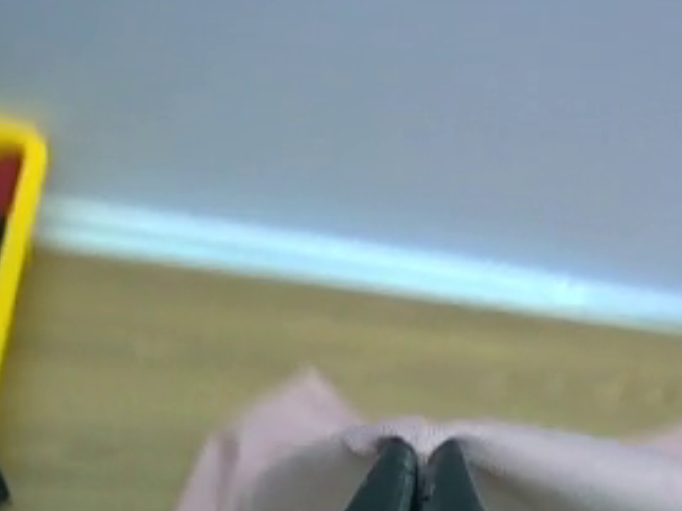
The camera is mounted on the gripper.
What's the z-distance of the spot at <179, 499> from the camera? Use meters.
Around 0.587 m
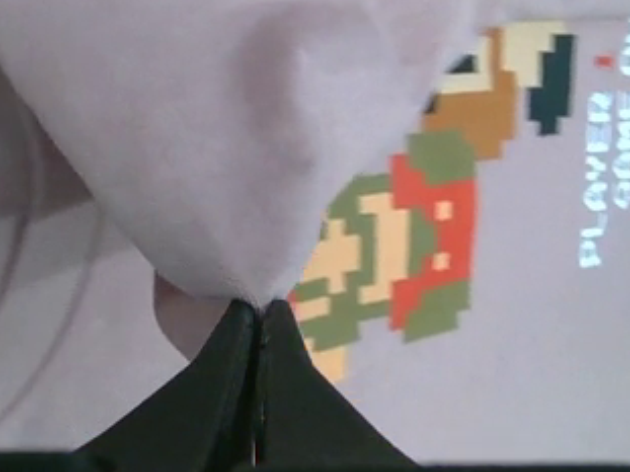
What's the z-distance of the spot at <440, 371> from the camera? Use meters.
Around 0.326 m
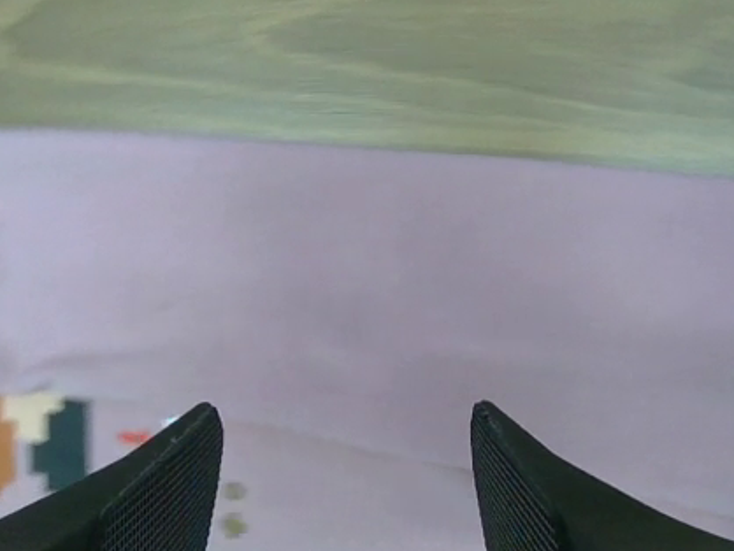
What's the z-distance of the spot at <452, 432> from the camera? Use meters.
Around 0.234 m
